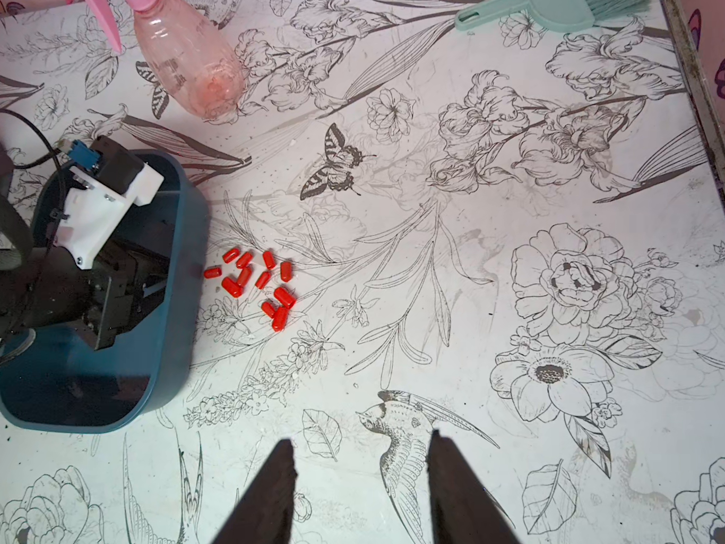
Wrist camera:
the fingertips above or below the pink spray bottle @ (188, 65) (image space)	below
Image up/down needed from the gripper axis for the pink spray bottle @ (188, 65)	up
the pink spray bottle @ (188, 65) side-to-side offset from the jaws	left 7.2 in
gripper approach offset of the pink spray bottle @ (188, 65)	13.8 in
